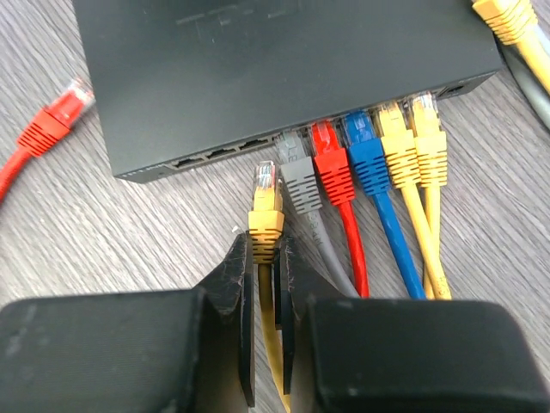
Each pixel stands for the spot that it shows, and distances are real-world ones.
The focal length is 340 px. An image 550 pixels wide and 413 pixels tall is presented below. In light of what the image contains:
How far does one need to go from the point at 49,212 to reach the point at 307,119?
0.430 ft

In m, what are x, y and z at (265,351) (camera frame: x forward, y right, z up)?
(0.152, -0.005, -0.066)

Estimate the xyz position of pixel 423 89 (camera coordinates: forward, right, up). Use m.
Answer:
(0.128, 0.056, 0.045)

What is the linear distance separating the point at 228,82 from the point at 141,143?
0.042 m

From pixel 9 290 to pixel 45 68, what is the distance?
110mm

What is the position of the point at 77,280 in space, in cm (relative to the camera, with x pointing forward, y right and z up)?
(15.9, -9.5, -3.5)

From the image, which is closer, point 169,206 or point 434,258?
point 434,258

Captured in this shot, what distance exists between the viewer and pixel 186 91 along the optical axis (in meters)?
0.130

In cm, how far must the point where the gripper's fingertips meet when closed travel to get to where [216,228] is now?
2.7

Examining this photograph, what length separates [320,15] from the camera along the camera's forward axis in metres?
0.129

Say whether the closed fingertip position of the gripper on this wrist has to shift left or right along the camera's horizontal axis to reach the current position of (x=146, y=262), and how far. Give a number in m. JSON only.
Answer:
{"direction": "left", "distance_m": 0.058}

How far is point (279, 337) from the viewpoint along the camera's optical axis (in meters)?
0.139

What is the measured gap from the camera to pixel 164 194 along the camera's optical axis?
0.519 ft

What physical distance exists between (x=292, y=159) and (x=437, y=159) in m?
0.059

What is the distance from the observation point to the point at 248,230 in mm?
148

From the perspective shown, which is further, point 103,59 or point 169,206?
point 169,206

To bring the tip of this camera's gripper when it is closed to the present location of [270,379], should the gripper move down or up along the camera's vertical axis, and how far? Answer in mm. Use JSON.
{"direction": "down", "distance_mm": 60}

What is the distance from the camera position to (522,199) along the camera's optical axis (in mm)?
148

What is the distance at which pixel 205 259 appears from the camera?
156 mm

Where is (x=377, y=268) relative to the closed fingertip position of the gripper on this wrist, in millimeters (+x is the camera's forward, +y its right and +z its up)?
(1, 48, -10)

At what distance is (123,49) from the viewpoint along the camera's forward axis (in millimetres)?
130

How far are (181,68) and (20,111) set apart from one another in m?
0.097

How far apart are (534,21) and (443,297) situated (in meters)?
0.116

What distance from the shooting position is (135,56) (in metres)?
0.130

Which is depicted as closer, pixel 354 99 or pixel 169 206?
pixel 354 99
